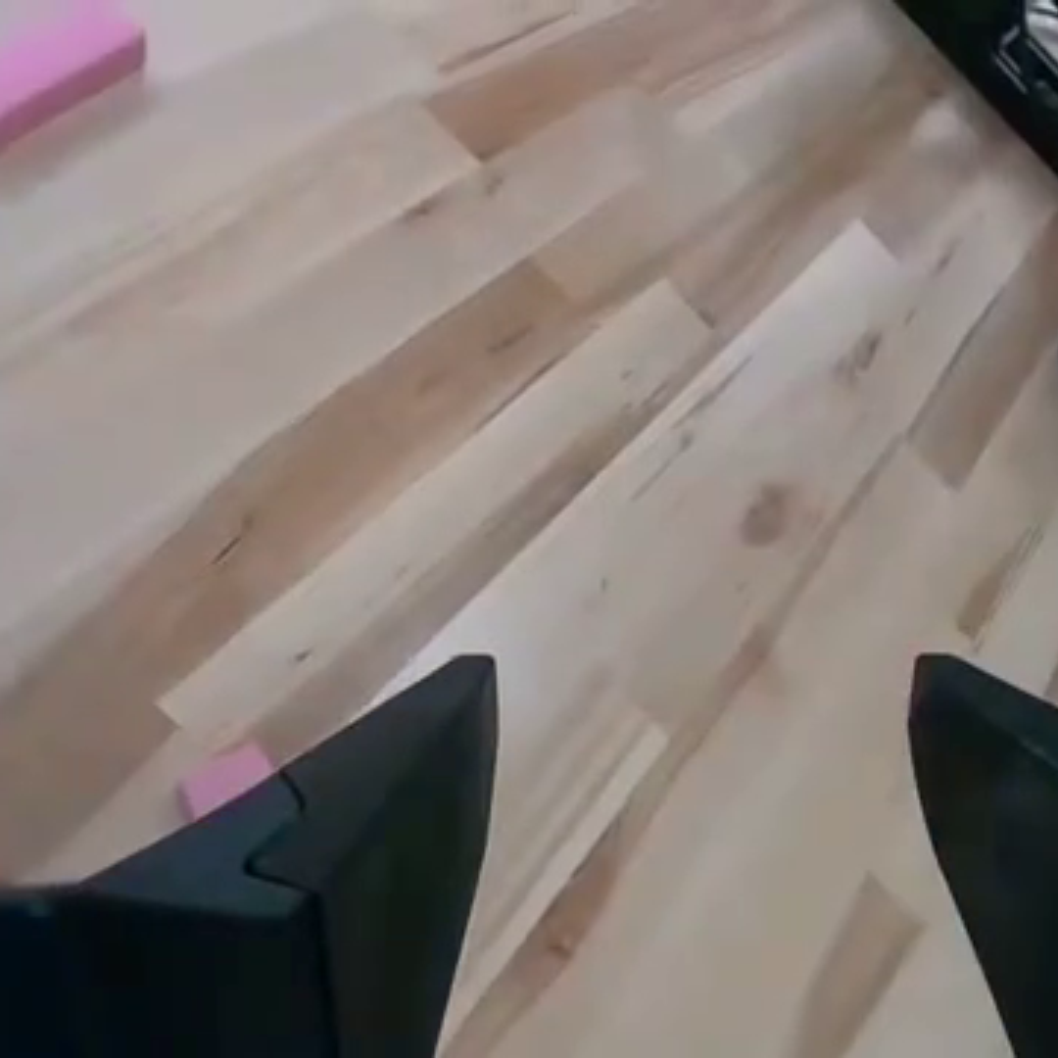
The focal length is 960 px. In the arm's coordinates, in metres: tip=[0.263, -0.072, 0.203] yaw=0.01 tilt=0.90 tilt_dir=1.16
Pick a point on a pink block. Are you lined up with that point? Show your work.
Pink block: pixel (4, 89)
Spot straight below the gripper: (336, 882)
Gap right in the image ≈ -0.145 m
Gap up in the image ≈ 0.242 m
Image right, in the arm's axes = (cos(yaw), sin(yaw)) = (cos(0.01), sin(0.01)) = (1.000, 0.010)
Image up, in the arm's axes = (-sin(yaw), cos(yaw)) = (-0.010, 1.000)
Move = gap right · image right + gap up · image up = -0.145 · (1.000, 0.010) + 0.242 · (-0.010, 1.000) = (-0.147, 0.241) m
New position = tip + move = (0.263, -0.072) + (-0.147, 0.241) = (0.116, 0.169) m
Length of the move = √((-0.147)² + 0.241²) = 0.282 m
Lined up (within 0.02 m)? 0.282 ≥ 0.02, so no
